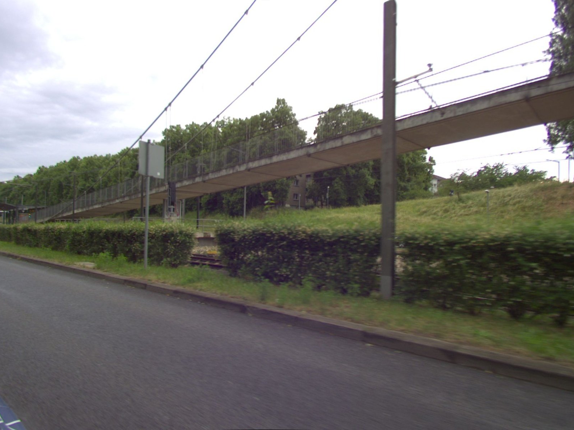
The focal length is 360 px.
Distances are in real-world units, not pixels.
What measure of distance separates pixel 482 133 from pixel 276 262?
9.83m

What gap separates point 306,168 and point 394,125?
38.4 ft

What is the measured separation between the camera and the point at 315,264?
7527mm

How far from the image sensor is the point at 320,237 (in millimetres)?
7228

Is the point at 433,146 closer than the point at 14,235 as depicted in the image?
Yes

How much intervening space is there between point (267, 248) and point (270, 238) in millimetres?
429

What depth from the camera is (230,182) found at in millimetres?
21199

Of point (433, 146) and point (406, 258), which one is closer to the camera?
point (406, 258)

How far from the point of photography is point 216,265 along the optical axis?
40.8 feet

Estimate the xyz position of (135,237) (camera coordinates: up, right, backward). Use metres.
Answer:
(-0.75, -5.19, -12.00)

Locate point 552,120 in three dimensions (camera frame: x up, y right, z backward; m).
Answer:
(3.01, 8.72, -12.25)

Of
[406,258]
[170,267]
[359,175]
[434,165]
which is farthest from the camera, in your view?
[434,165]

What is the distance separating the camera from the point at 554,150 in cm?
3893

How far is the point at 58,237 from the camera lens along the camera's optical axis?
673 inches

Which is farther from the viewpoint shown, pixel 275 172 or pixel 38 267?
pixel 275 172

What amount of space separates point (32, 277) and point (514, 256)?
33.7ft

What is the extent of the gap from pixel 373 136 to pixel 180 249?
25.5 feet

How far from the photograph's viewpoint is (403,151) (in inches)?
607

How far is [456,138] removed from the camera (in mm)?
13805

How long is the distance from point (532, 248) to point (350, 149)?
994 cm

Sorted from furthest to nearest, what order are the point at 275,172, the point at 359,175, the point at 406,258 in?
the point at 359,175 → the point at 275,172 → the point at 406,258

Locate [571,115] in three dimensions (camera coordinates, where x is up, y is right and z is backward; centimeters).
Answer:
(307, 899, -1184)

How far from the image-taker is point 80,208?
33.7 metres
